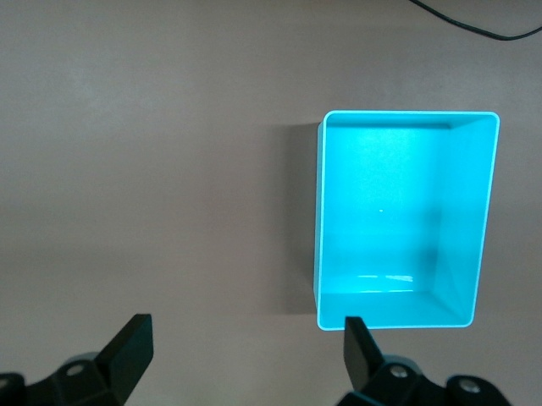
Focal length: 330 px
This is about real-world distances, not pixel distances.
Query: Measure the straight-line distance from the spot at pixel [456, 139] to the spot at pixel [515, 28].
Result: About 19 cm.
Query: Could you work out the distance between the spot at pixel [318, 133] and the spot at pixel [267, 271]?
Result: About 25 cm.
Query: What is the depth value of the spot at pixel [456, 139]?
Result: About 52 cm.
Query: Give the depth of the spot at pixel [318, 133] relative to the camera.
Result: About 53 cm.
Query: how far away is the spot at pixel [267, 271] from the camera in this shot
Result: About 57 cm.
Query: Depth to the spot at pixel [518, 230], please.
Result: About 57 cm.
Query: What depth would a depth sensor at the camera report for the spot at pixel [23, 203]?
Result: About 54 cm.
